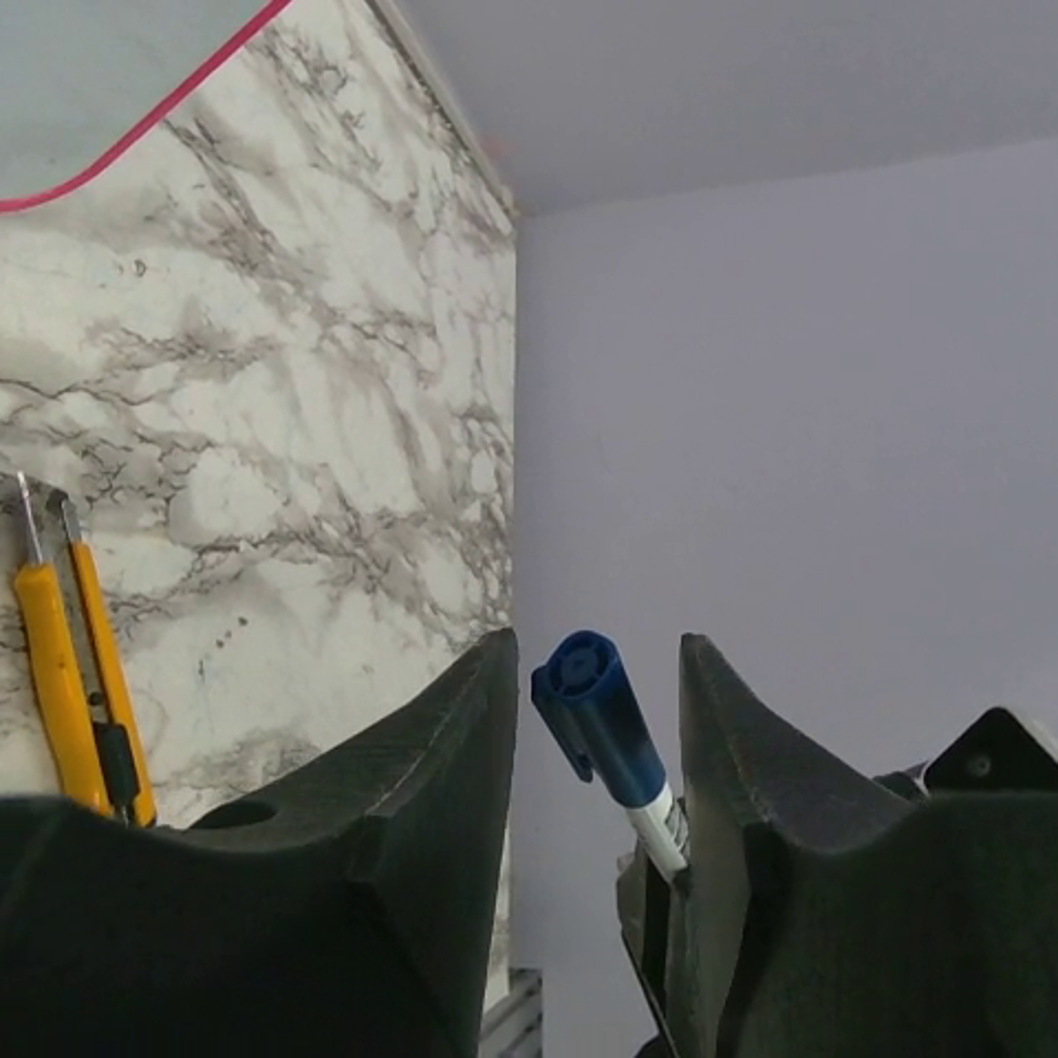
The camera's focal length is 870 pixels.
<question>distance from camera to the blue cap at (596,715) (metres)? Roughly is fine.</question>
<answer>0.13 m</answer>
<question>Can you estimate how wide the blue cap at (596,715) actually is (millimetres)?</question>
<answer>14 mm</answer>
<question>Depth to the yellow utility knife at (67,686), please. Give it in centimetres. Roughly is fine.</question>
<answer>30 cm</answer>
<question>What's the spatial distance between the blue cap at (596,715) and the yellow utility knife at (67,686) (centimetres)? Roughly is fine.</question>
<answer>26 cm</answer>
